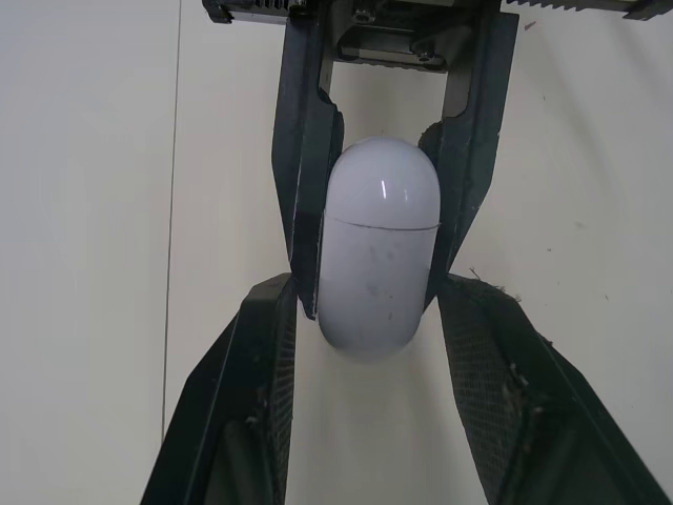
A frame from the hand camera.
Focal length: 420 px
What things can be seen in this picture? A rounded white case, two dark grippers, a pale surface
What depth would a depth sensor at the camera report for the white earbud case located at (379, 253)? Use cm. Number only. 7.8
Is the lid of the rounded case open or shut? Shut
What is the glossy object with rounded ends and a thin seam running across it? It is a white capsule-shaped case that looks like an earbud case.
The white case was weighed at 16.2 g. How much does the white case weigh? 16.2 g
